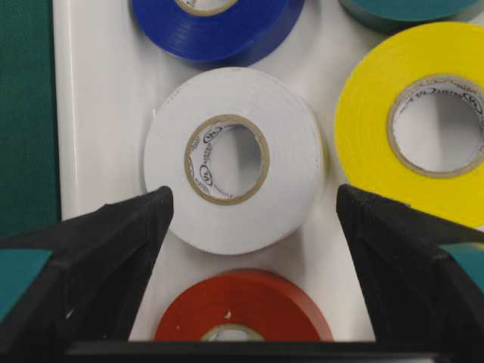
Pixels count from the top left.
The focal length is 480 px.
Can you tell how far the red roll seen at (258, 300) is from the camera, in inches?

~7.3 inches

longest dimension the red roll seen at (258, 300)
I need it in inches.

~2.3 inches

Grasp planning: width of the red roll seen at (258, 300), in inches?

~0.9 inches

